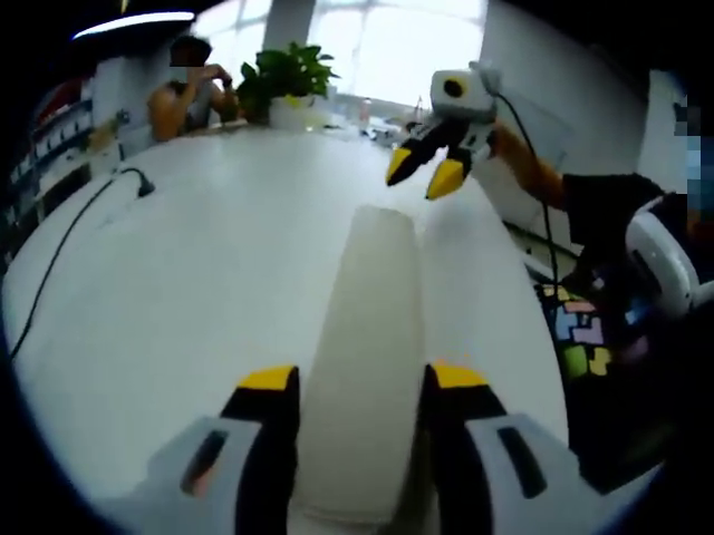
Find which of the surface at <394, 147> and the wide white tabletop at pixel <201, 279> lies farther from the camera. the surface at <394, 147>
Find which of the surface at <215, 190> and the green potted plant at pixel <285, 78> lies farther from the camera. the green potted plant at pixel <285, 78>
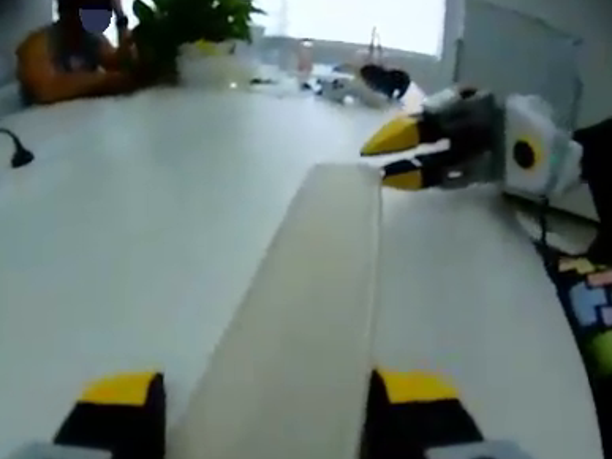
Find which of the plant at pixel <193, 11> and the worktop at pixel <40, 280> lies farther from the camera. the plant
Find which of the surface at <318, 8> and the surface at <394, 79> lies farther from the camera. the surface at <318, 8>
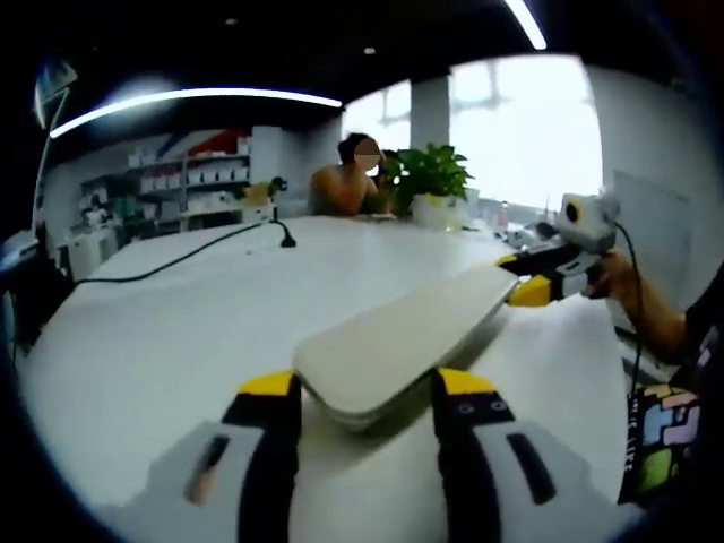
Find which of the surface at <319, 449> and the surface at <325, 286> lies farther from the camera. the surface at <325, 286>
Find which of the surface at <457, 261> and the white table at pixel <181, 328> lies farther from the camera. the surface at <457, 261>
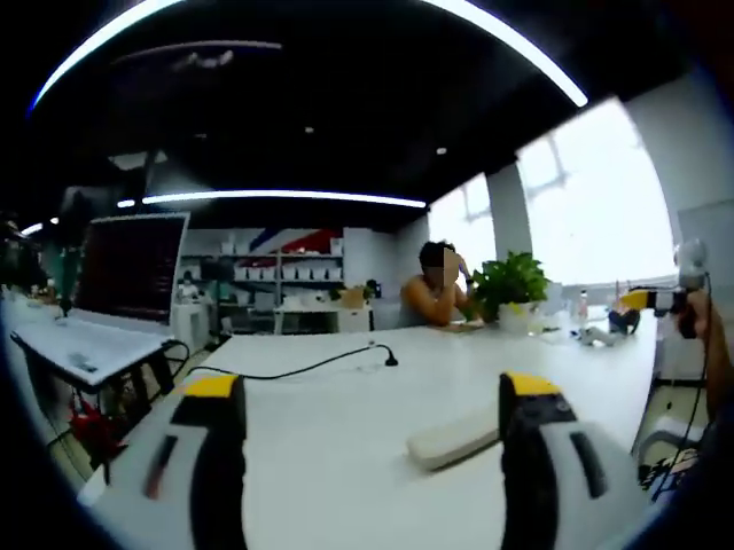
Find which of the cutlery case at pixel <451, 439> and the white table at pixel <344, 390> lies farther from the camera. the white table
Find which of the surface at <252, 248> and the surface at <569, 249> lies farther from the camera. the surface at <252, 248>
